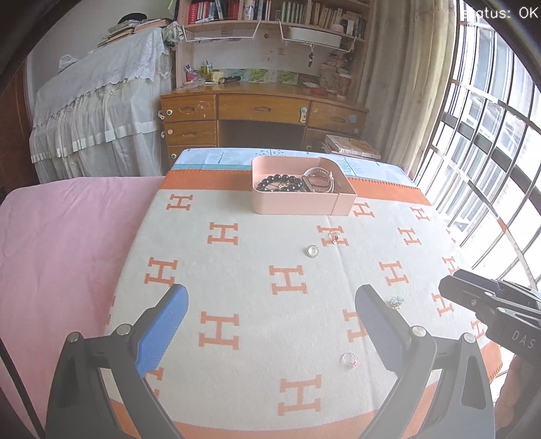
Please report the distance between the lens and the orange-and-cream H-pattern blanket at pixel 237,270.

0.270 m

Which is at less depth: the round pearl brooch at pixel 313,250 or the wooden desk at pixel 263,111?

the round pearl brooch

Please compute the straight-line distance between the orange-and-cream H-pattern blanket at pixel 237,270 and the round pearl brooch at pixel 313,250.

0.114 m

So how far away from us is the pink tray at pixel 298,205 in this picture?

0.340 m

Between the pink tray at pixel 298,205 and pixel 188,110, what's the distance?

1.005 m

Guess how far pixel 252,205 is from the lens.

0.363 m

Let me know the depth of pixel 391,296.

0.253 m

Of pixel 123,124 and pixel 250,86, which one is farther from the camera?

pixel 250,86

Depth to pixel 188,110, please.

0.955 m

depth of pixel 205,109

0.964 m

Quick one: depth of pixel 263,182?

0.394 m

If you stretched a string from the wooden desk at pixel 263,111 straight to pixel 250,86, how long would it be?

0.278 m

